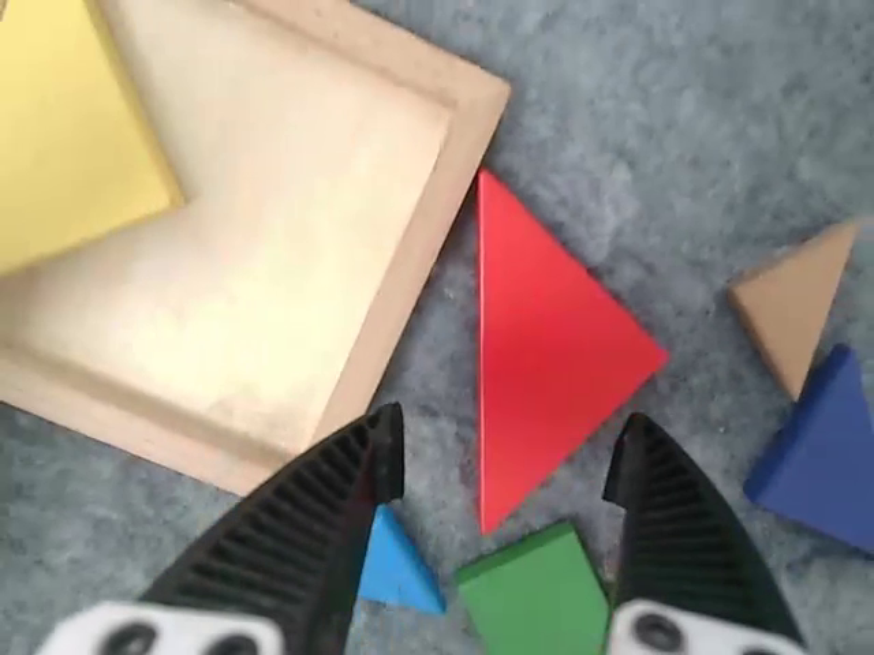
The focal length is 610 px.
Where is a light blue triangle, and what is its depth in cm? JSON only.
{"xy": [396, 562], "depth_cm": 16.6}
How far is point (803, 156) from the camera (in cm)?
15.9
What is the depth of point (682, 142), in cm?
15.8
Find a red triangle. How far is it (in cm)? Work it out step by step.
Pixel: (546, 341)
Edges: (479, 351), (662, 350)
Size in the image = √((662 - 479)² + (351 - 350)²) = 183 px
True size ≈ 4.7 cm
Distance from the camera = focal length · true size / size in the image = 610 · 4.7 / 183 = 15.7 cm
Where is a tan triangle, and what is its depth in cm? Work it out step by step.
Pixel: (799, 307)
Edges: (735, 279), (828, 312)
Size in the image = √((828 - 735)² + (312 - 279)²) = 99 px
True size ≈ 2.4 cm
Distance from the camera = focal length · true size / size in the image = 610 · 2.4 / 99 = 14.8 cm
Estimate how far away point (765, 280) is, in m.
0.157
